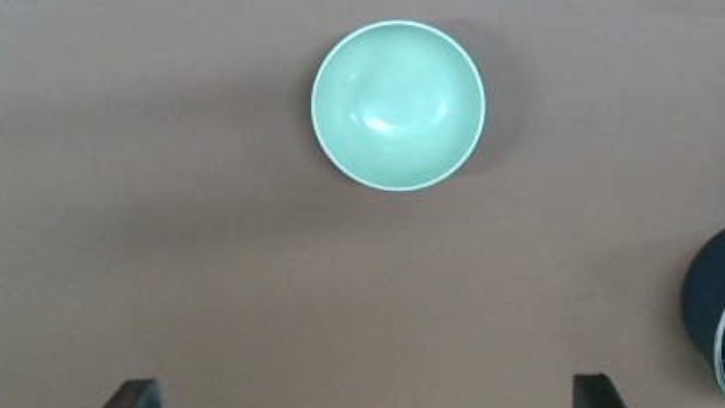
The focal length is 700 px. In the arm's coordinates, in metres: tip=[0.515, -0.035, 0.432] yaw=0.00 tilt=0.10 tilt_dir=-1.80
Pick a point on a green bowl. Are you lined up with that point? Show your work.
Green bowl: at (398, 92)
Spot straight below the gripper: (410, 93)
Gap right in the picture ≈ -0.010 m
Gap up in the picture ≈ 0.001 m
Picture right, in the arm's axes = (cos(yaw), sin(yaw)) = (cos(0.00), sin(0.00)) = (1.000, 0.000)
Picture up, in the arm's axes = (-sin(yaw), cos(yaw)) = (0.000, 1.000)
Move = gap right × picture right + gap up × picture up = -0.010 × (1.000, 0.000) + 0.001 × (0.000, 1.000) = (-0.010, 0.001) m
New position = tip + move = (0.515, -0.035) + (-0.010, 0.001) = (0.505, -0.034) m
Distance to move = √((-0.010)² + 0.001²) = 0.010 m
Lined up (within 0.02 m)? 0.010 < 0.02, so yes
